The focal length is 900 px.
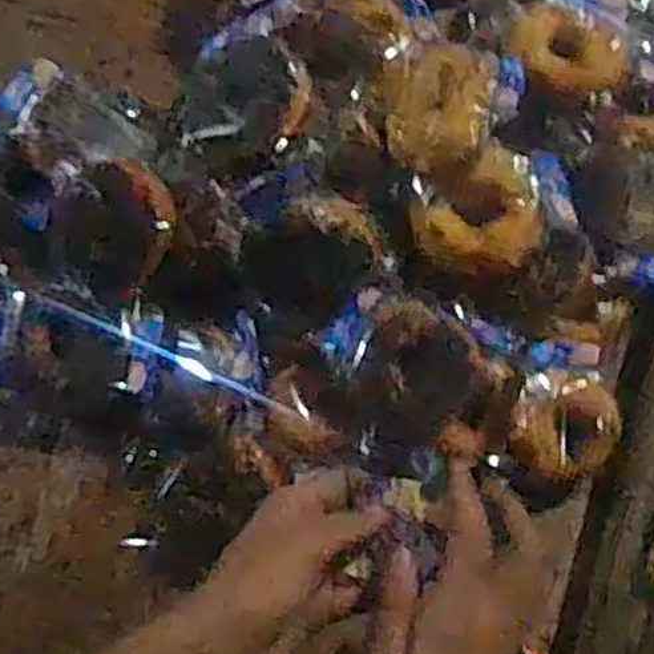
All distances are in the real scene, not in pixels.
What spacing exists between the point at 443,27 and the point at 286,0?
0.403 ft

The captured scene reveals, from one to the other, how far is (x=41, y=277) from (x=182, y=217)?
0.357 feet

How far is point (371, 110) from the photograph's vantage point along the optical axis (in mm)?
626

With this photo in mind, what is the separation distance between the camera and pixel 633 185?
0.622m

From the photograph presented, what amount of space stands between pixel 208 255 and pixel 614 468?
320mm

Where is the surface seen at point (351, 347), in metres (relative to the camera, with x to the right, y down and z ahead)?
(0.018, 0.014, 0.610)

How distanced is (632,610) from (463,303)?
232mm

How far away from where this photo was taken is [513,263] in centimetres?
58.2

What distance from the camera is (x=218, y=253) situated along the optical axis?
24.16 inches

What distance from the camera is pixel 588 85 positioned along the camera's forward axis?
59.7 centimetres

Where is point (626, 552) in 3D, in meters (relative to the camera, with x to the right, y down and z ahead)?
(0.203, 0.152, 0.584)

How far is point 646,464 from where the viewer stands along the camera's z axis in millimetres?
595

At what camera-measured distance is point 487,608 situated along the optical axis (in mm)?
464

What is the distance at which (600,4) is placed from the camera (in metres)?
0.625

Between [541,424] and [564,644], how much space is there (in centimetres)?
15.6

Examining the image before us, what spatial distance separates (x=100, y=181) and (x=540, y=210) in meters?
0.294

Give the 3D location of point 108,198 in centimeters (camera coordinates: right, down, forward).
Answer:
(-14.3, -8.6, 61.9)

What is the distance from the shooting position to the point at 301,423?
0.614 metres
